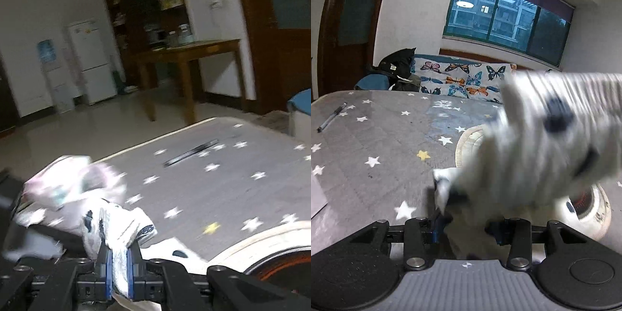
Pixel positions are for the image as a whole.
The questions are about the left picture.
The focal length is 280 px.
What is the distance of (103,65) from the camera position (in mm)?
4291

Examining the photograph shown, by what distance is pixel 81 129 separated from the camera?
10.585 ft

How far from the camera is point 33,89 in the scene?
163.14 inches

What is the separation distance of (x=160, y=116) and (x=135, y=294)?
306.6 cm

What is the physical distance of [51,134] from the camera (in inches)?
131.88

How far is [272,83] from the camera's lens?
102.25 inches

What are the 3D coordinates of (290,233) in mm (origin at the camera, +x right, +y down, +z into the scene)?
(190, 101, 345)

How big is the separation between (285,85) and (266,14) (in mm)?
715

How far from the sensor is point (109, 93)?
174.20 inches

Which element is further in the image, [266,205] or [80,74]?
[80,74]

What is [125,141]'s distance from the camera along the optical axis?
8.655ft

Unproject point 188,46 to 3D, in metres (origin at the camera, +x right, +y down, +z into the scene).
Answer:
(0.311, -0.963, 2.360)

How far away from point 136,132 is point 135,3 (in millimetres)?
2342

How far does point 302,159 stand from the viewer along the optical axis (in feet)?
1.68

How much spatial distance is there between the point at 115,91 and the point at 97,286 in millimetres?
4551

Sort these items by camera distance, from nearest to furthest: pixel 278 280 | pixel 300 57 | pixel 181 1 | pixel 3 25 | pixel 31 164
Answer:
pixel 278 280 → pixel 300 57 → pixel 31 164 → pixel 181 1 → pixel 3 25

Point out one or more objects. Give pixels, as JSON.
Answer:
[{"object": "white cloth", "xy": [118, 224]}]

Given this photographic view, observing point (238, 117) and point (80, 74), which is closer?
point (238, 117)
